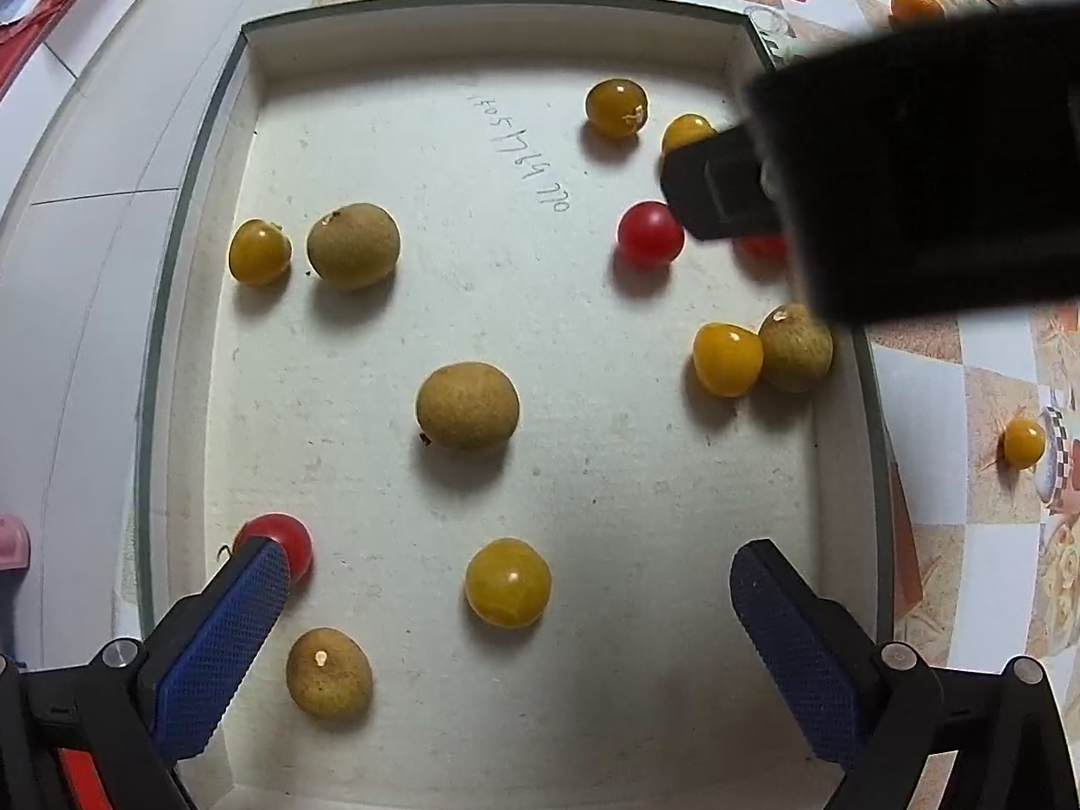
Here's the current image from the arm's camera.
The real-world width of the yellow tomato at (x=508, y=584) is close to 2.2 cm.
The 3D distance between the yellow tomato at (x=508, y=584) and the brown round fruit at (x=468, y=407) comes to 4.6 cm.
